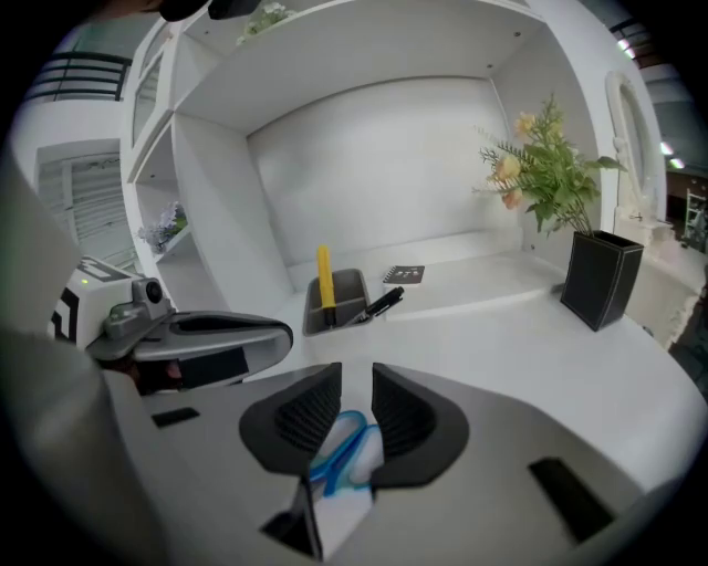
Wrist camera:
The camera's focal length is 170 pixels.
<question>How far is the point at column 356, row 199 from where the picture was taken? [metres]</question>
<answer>The camera sees the point at column 356, row 199 at a depth of 0.403 m.</answer>
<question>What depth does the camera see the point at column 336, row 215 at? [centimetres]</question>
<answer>In camera coordinates, the point at column 336, row 215 has a depth of 42.5 cm.</answer>
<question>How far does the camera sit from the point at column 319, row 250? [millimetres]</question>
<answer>The camera is separated from the point at column 319, row 250 by 235 mm.</answer>
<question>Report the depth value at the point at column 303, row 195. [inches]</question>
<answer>In this image, the depth of the point at column 303, row 195 is roughly 16.3 in.</answer>
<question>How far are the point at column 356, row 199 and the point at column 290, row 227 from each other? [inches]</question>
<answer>distance from the point at column 356, row 199 to the point at column 290, row 227 is roughly 8.1 in</answer>
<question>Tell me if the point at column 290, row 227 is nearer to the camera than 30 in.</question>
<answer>Yes</answer>
